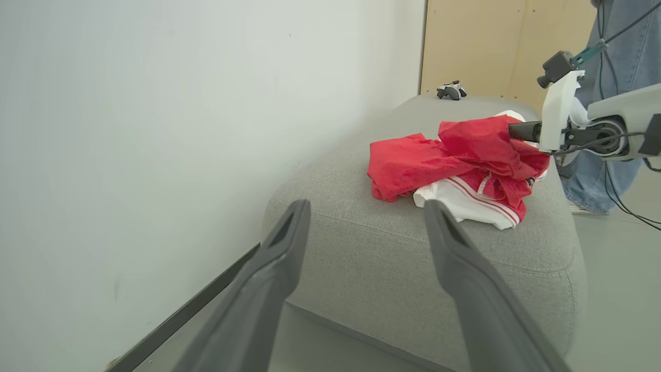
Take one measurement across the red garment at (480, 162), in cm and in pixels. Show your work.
Actual span ≈ 29.4 cm
Edge pixels: (370, 149), (545, 170)
Span in the image = √((545 − 370)² + (170 − 149)²) = 176 px
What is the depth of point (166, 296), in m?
0.666
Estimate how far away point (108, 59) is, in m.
0.473
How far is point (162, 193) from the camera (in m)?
0.613
